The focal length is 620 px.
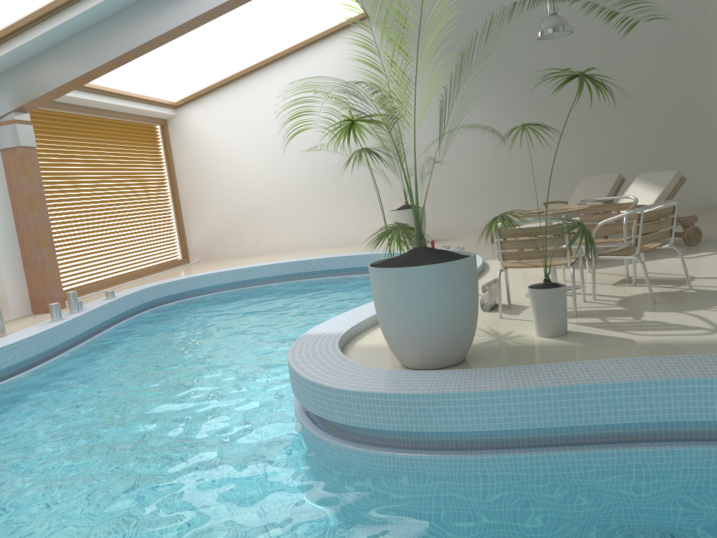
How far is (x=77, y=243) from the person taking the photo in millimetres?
10099

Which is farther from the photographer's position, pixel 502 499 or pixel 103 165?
pixel 103 165

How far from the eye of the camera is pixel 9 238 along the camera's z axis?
317 inches

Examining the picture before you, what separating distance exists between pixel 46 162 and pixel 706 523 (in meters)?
9.77

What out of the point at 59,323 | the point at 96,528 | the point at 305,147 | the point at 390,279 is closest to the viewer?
the point at 96,528

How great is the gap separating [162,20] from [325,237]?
588 cm

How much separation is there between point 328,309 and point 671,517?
5262 mm

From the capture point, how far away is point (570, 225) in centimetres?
377

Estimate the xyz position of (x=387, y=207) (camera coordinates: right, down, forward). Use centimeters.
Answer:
(57, -121, 1215)

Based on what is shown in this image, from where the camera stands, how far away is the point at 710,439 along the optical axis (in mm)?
2929

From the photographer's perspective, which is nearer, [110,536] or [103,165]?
[110,536]

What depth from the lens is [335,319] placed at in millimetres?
5117

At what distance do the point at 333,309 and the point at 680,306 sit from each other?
389cm

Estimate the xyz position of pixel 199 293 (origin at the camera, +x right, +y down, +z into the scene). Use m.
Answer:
(-2.55, 0.39, 9.93)

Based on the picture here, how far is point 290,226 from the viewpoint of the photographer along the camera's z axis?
1261 cm

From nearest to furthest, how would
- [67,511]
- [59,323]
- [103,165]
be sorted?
[67,511] → [59,323] → [103,165]

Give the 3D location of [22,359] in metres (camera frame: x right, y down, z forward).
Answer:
(-3.28, 0.88, 6.05)

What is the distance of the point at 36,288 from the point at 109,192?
10.6ft

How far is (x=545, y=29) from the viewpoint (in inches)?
344

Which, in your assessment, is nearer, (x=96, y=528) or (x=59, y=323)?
(x=96, y=528)

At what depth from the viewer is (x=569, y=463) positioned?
9.42ft

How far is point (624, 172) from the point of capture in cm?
1117

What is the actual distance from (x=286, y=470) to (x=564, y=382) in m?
1.46
